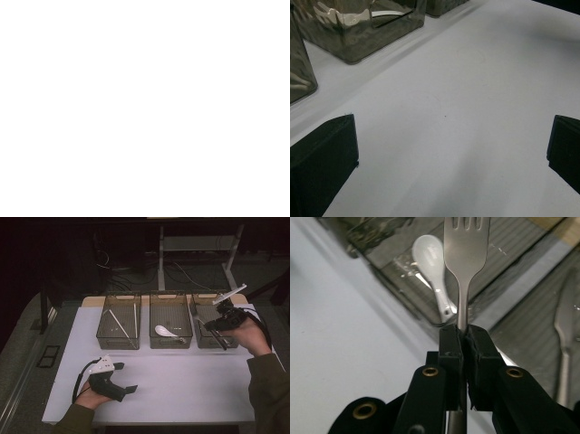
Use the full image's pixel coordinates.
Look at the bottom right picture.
the fork seen at (465, 257) z-depth: 10.6 centimeters
the fork seen at (465, 257) to the spoon seen at (430, 266) straight line: 16.6 centimeters
measured depth of the knife seen at (565, 334): 23.5 centimeters
point (348, 242) distance from the knife seen at (565, 334): 33.5 centimeters
lens-to-spoon seen at (430, 266) distance: 26.6 centimeters
shallower of point (365, 248) and point (512, 296): point (512, 296)
